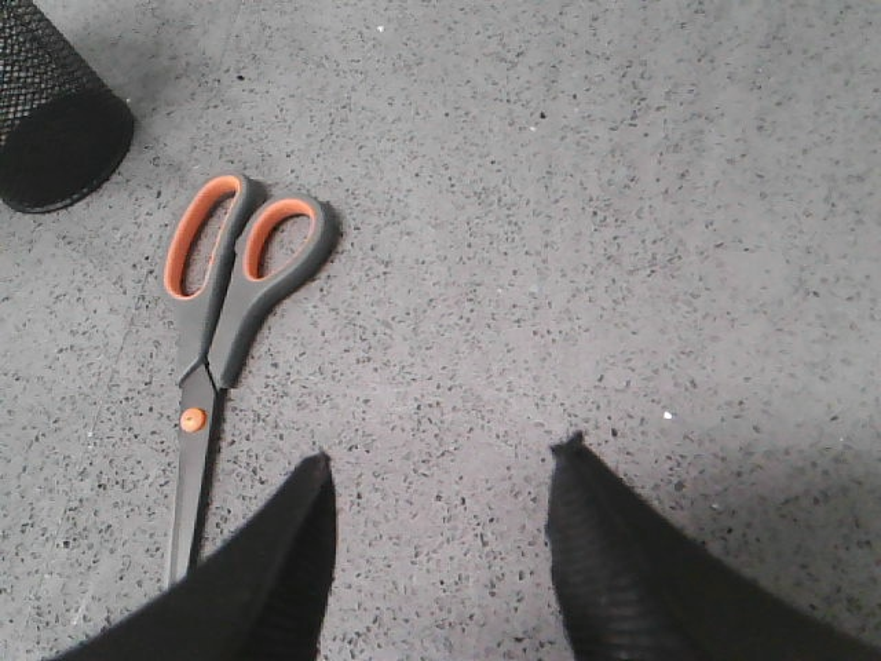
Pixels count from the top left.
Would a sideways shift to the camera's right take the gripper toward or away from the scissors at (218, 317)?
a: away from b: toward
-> a
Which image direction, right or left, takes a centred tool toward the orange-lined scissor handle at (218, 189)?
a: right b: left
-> b
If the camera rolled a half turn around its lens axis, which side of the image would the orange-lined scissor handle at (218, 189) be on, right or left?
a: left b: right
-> b
